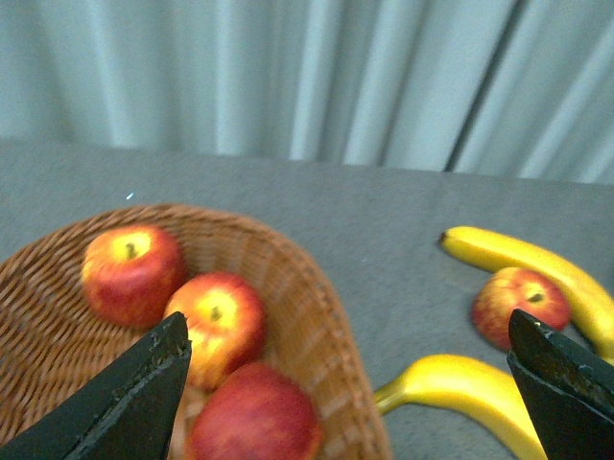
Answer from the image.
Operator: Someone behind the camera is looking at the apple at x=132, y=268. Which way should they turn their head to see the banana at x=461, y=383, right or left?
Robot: right
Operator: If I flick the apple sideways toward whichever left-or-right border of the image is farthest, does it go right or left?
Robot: right
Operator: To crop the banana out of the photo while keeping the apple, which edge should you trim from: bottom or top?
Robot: bottom
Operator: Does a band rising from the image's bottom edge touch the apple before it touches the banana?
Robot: no
